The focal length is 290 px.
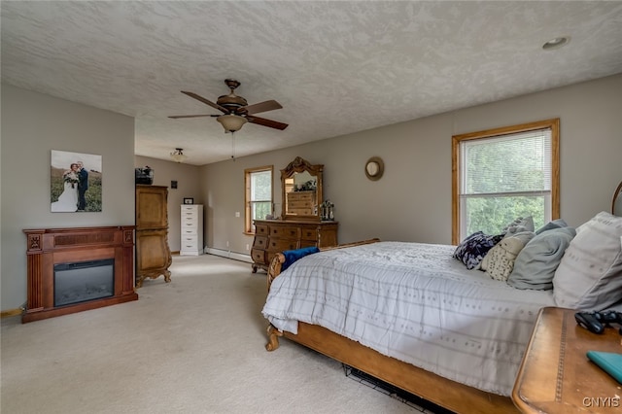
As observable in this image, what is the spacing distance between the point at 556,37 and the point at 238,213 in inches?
249

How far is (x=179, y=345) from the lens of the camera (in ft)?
8.66

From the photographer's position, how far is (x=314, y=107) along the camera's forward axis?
145 inches

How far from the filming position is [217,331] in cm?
293

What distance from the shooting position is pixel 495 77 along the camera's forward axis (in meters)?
2.81

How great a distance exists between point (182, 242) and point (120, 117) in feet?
14.8

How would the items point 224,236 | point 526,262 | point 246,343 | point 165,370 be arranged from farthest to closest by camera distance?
1. point 224,236
2. point 246,343
3. point 165,370
4. point 526,262

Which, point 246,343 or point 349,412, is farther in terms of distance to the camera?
point 246,343

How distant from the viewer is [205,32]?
2152 millimetres

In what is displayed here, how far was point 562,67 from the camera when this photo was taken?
2607 millimetres

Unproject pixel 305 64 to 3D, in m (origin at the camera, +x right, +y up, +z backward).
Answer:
(-0.05, 1.29, -2.62)

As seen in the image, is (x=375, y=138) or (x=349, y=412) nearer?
(x=349, y=412)

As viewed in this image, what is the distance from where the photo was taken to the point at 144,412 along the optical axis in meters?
1.76

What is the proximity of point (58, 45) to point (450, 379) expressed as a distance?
3.71 m

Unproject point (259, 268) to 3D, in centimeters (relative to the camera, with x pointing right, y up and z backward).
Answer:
(-106, -126, -589)

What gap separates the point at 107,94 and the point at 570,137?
5088mm

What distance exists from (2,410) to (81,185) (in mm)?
2688

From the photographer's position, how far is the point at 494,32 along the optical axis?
2115 millimetres

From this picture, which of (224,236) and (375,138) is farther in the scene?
(224,236)

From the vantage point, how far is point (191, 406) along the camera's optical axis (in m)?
1.82

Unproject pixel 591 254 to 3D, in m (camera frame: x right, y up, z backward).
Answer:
(1.23, -0.21, -1.27)

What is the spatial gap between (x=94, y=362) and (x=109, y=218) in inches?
87.5

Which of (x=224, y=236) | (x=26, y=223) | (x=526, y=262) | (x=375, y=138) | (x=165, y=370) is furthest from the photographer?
(x=224, y=236)
